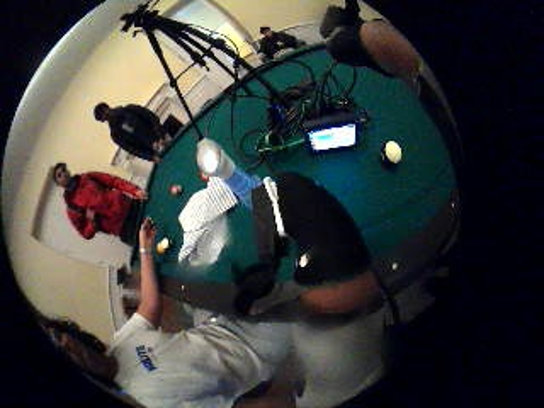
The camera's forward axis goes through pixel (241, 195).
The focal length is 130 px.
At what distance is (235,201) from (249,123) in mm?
383

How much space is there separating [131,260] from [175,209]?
2.544ft

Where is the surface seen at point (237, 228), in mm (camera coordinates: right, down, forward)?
(-12, 101, 387)

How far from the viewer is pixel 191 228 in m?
0.44

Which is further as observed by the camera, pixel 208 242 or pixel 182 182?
pixel 182 182

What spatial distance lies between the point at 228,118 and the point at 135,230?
3.983 feet

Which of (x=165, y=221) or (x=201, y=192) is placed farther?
(x=165, y=221)

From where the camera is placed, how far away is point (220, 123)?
735mm

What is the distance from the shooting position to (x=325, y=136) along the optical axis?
0.26 m

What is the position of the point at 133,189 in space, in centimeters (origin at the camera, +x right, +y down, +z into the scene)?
(-99.9, -5.1, 100.1)

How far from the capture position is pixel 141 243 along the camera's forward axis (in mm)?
492

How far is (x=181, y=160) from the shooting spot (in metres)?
0.89

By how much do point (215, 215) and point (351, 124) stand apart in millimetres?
430

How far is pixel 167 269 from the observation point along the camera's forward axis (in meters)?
0.47

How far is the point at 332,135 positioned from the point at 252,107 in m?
0.50

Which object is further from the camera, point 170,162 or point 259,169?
point 170,162

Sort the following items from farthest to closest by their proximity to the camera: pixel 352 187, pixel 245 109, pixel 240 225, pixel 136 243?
pixel 136 243 → pixel 245 109 → pixel 240 225 → pixel 352 187

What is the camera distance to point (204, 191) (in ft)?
1.57

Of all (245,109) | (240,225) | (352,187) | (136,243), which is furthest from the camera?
(136,243)

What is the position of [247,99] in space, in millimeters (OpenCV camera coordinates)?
(37, -577, 681)

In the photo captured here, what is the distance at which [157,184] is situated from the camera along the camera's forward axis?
1.05m

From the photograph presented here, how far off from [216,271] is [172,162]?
0.97 m

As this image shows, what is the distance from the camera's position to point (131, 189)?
3.252ft
